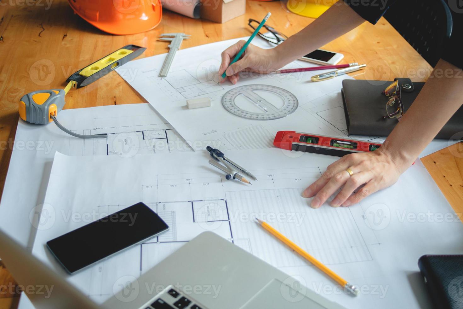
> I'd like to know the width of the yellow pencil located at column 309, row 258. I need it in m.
Close to 0.007 metres.
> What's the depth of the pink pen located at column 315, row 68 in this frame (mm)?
That's 1029 millimetres.
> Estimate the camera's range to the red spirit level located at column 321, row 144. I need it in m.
0.812 metres or so.
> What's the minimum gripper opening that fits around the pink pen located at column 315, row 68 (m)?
I'd say 0.007 metres.
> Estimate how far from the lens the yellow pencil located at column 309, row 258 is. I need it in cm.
Depth: 66.8 centimetres.
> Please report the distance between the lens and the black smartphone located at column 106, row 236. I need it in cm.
The camera is 67.3 centimetres from the black smartphone located at column 106, row 236.
